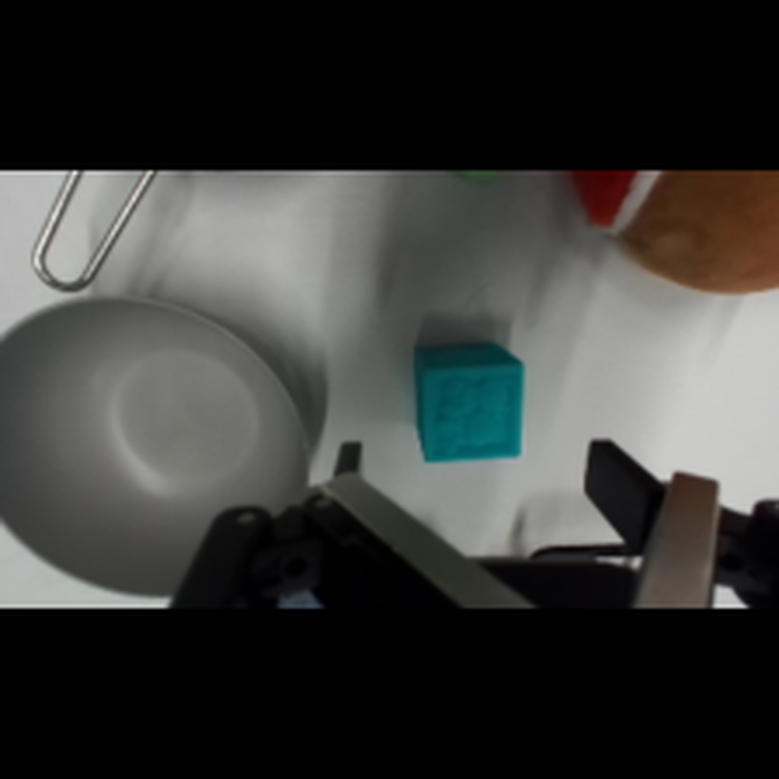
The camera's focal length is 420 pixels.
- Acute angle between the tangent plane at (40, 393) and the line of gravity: 24°
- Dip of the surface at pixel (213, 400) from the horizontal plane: 1°
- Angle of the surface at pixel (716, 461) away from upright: 90°
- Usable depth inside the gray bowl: 52 millimeters
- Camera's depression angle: 74°
